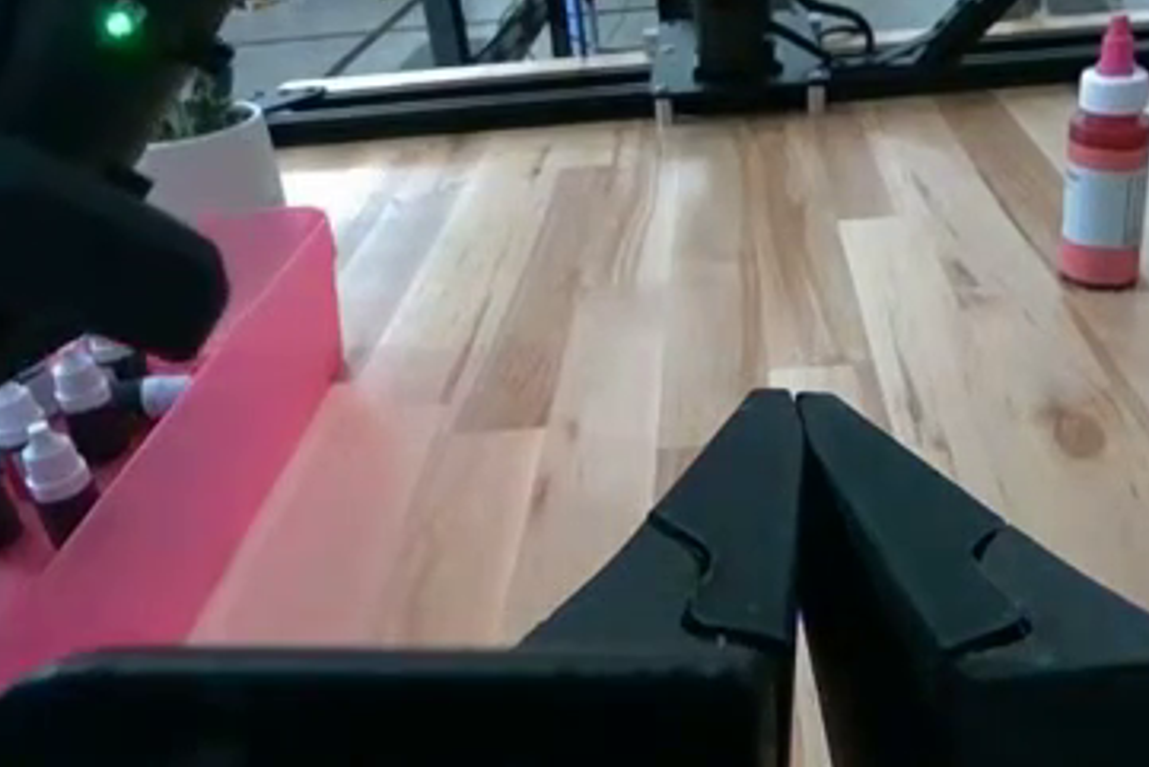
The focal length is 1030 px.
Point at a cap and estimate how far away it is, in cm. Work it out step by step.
Pixel: (52, 466)
Endpoints: (32, 426), (68, 497)
Apparent size = √((68 - 32)² + (497 - 426)²) = 80 px
Real size ≈ 2.7 cm
Distance = focal length × real size / apparent size = 1030 × 2.7 / 80 = 34.8 cm
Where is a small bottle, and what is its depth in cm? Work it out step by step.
Pixel: (1112, 125)
Endpoints: (1096, 288), (1123, 18)
Apparent size = √((1123 - 1096)² + (288 - 18)²) = 271 px
Real size ≈ 11.8 cm
Distance = focal length × real size / apparent size = 1030 × 11.8 / 271 = 44.8 cm
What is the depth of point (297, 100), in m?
0.775
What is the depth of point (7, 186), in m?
0.197
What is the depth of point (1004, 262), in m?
0.494
